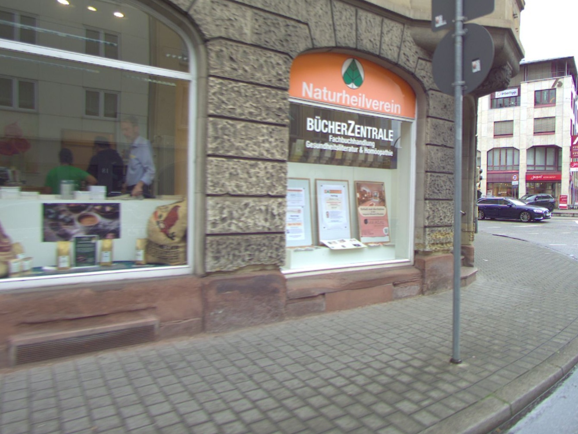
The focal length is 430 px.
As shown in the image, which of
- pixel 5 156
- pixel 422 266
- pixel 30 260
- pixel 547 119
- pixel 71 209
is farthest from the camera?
pixel 547 119

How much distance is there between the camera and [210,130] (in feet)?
14.1

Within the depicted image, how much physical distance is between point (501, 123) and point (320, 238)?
166 feet

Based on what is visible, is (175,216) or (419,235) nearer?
(175,216)

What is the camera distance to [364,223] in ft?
20.3

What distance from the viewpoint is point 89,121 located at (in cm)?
812

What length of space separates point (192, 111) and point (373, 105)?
2.57m

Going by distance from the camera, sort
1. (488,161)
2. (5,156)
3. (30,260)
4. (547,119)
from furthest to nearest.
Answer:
(488,161)
(547,119)
(5,156)
(30,260)

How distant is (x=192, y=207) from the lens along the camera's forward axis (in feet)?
14.6

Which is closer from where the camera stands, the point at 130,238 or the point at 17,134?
the point at 130,238

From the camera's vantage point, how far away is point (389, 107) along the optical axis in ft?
19.4

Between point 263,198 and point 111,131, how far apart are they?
198 inches

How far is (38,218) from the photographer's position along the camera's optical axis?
13.9ft

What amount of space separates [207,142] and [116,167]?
2232 mm

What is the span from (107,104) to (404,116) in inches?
221

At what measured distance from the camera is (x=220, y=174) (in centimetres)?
435

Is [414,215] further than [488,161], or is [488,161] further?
[488,161]

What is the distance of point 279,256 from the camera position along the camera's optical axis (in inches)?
220

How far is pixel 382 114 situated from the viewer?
5.83 m

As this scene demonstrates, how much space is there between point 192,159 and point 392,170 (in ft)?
11.2

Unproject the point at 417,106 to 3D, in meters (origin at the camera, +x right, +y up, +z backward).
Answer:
(1.91, 1.57, -6.20)

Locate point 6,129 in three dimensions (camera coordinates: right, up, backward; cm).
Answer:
(-476, 142, -746)

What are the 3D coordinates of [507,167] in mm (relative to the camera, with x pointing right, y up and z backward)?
(25709, 5601, -48791)
